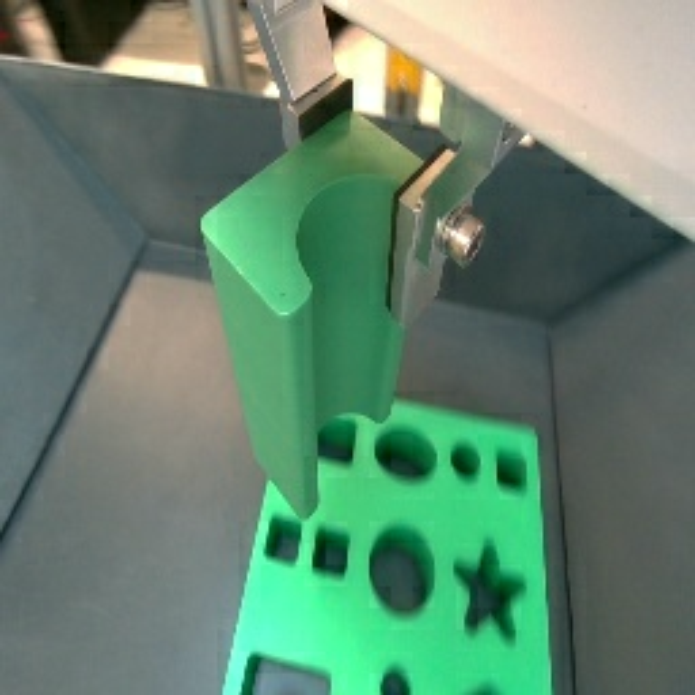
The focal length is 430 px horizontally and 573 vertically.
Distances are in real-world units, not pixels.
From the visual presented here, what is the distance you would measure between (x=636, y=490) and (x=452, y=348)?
0.20m

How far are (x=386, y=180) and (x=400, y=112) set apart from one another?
1.215ft

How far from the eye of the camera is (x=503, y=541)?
0.34 meters

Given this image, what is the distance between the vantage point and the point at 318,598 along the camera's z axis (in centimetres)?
32.0

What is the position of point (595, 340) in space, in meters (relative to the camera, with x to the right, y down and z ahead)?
(0.259, -0.005, 0.426)

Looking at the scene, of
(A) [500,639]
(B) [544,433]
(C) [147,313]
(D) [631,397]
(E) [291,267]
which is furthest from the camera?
(C) [147,313]

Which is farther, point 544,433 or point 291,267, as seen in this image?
point 544,433

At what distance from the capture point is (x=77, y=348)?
17.97 inches

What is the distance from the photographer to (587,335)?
0.44 m

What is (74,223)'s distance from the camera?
47.9cm

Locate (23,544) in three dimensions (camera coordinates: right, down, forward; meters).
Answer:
(-0.287, 0.134, 0.380)

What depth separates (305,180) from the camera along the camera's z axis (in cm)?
12.0

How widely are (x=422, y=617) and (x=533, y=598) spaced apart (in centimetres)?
8.7

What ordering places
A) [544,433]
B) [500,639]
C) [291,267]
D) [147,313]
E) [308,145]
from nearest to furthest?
[291,267]
[308,145]
[500,639]
[544,433]
[147,313]

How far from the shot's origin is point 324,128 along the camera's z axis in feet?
0.42

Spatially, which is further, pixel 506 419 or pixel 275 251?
pixel 506 419

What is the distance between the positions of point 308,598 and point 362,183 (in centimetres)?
27.0

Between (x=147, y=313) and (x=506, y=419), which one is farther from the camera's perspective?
(x=147, y=313)

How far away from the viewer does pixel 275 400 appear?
13.1 cm

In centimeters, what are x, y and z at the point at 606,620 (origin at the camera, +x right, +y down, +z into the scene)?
(21.1, 16.3, 33.2)

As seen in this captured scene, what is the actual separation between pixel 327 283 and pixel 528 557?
285 millimetres

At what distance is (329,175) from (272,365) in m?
0.04

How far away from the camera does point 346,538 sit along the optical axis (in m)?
0.35
